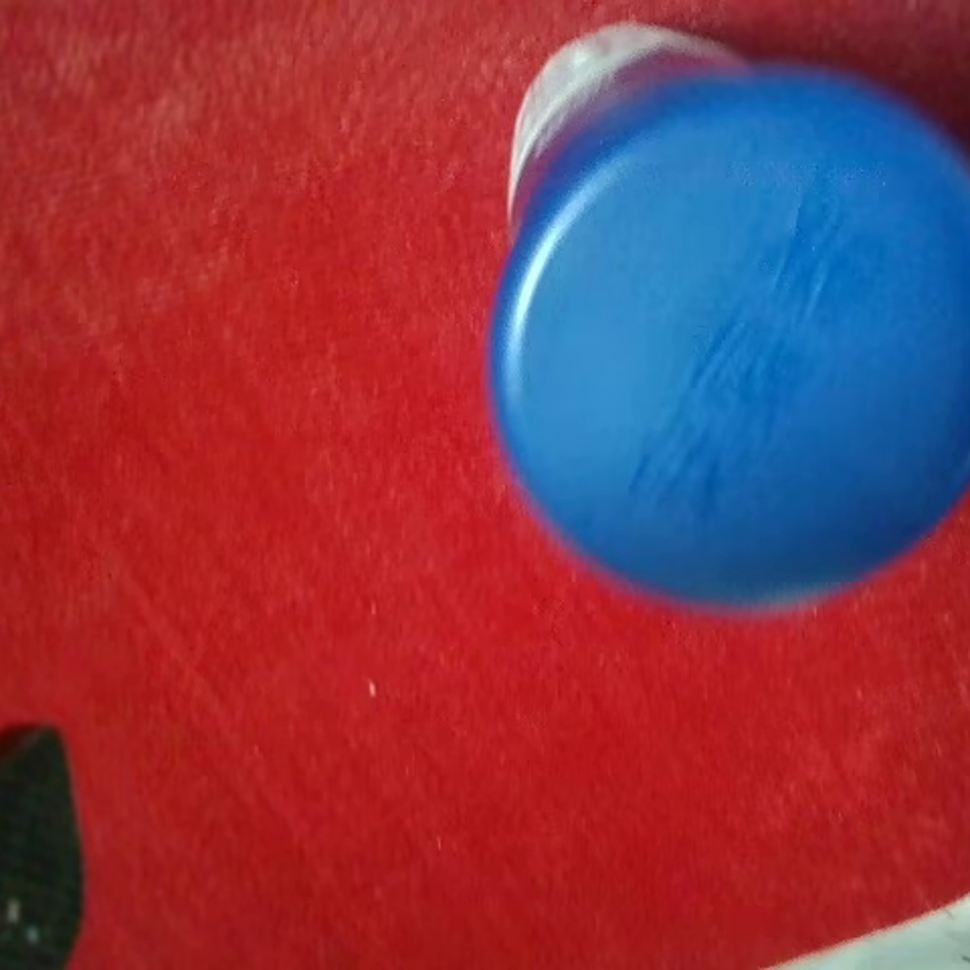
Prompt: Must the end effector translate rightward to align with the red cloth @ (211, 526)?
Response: no

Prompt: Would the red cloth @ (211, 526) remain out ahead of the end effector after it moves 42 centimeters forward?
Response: no

